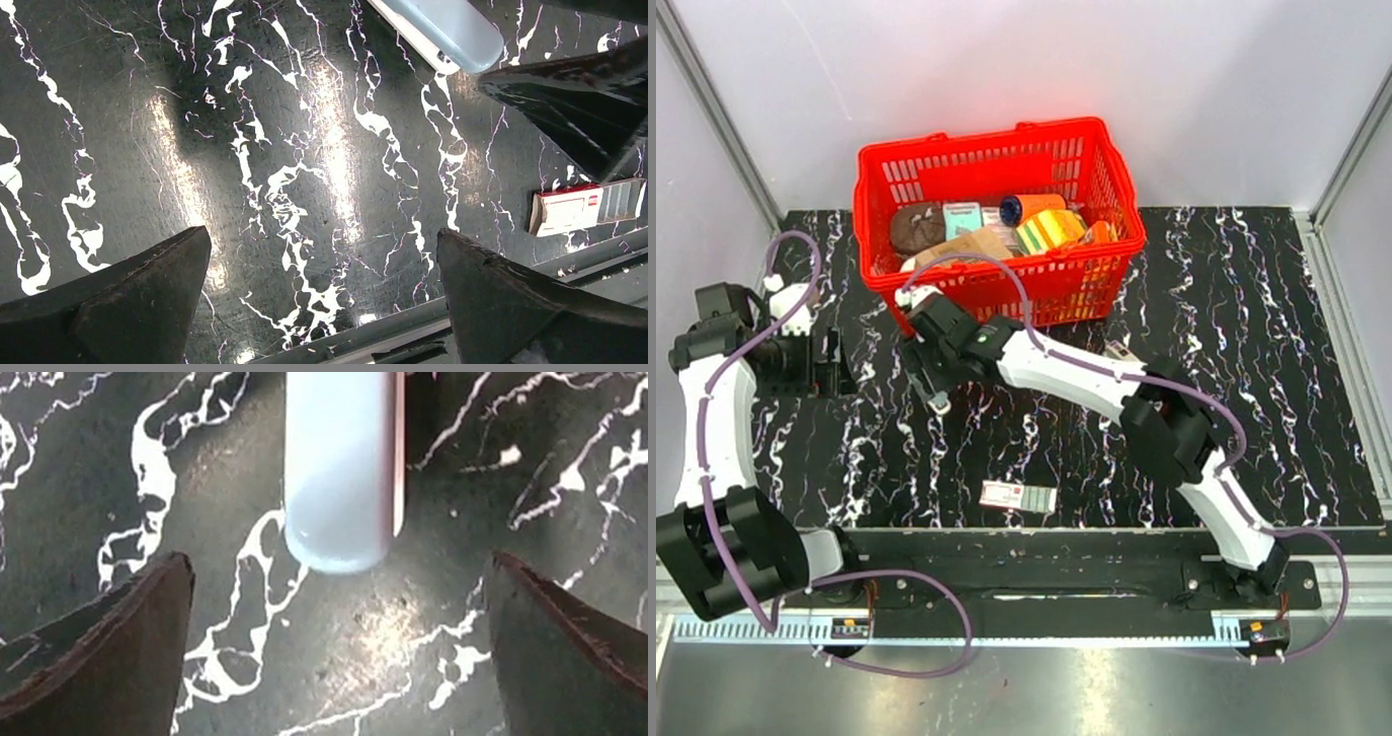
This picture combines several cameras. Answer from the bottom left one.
[INFO] gripper tip distance to the small slim plastic stapler at <345, 376> (millimetres): 55
